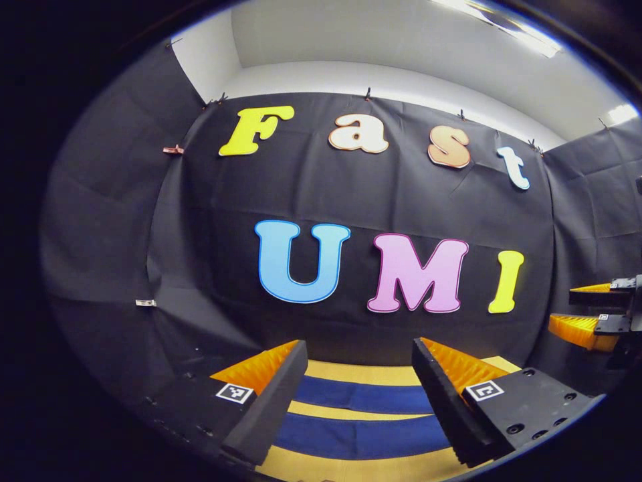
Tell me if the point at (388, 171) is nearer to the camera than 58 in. Yes.
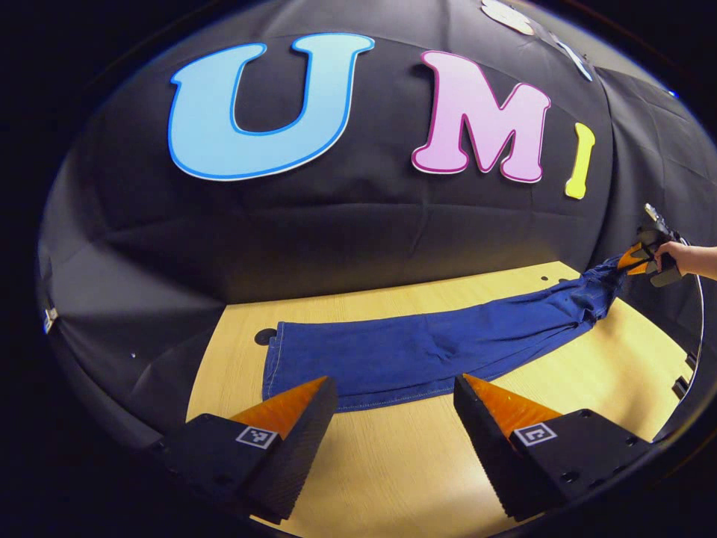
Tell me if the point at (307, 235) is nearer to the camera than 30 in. Yes.
